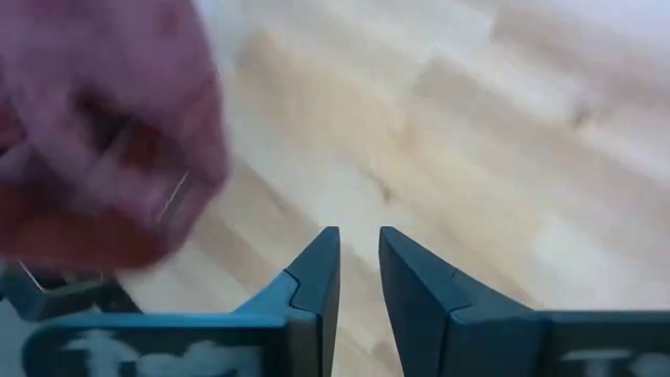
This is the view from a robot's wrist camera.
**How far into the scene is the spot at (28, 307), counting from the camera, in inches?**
about 8.9in

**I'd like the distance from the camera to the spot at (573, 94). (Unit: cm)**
about 20.0cm

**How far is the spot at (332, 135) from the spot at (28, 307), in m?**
about 0.235m

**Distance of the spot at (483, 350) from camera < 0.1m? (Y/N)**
Y

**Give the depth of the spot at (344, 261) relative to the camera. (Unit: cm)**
about 22.6cm

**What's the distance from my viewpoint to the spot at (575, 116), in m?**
about 0.198m

